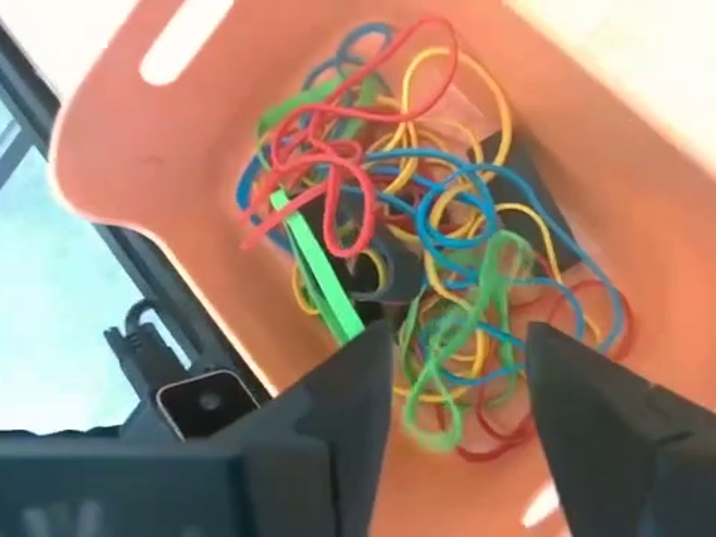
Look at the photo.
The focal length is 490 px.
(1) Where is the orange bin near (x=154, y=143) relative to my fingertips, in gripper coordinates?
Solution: Left: 11.4 centimetres, up: 3.5 centimetres, forward: 10.1 centimetres.
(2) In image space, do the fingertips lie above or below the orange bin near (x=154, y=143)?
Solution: Below.
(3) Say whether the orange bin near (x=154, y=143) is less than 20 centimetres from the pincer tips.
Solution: Yes.
